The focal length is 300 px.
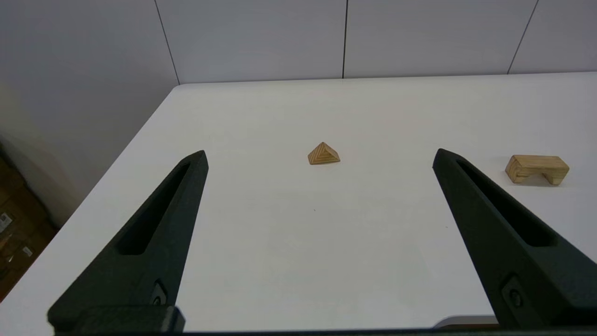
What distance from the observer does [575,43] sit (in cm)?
67.3

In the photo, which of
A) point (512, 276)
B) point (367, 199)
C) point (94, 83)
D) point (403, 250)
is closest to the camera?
point (512, 276)

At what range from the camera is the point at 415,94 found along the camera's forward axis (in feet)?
2.091

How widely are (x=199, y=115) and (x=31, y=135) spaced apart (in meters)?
0.603

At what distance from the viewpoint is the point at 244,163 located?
470 mm

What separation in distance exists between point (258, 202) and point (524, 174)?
365 mm

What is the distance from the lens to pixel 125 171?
1.517 feet

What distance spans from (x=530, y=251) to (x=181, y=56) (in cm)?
75.4

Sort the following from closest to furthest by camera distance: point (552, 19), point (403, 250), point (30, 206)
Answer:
point (403, 250) < point (552, 19) < point (30, 206)

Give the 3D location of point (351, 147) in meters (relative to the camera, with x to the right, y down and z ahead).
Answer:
(0.081, -0.041, 0.497)

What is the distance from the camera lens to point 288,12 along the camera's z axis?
2.063ft

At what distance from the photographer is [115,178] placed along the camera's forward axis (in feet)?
1.472

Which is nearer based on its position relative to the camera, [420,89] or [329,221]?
[329,221]

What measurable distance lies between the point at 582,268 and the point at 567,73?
893 mm

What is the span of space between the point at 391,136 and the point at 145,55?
0.579m

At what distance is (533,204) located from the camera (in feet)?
1.280

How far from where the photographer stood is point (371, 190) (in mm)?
416

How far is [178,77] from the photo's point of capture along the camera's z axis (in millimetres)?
720

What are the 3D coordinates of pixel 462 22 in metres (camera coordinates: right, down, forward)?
(0.344, -0.323, 0.643)

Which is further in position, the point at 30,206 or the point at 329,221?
the point at 30,206

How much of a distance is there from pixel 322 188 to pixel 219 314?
207 mm

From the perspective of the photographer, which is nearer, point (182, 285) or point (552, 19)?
point (182, 285)

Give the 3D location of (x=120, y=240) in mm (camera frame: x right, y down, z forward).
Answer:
(-47, 18, 77)
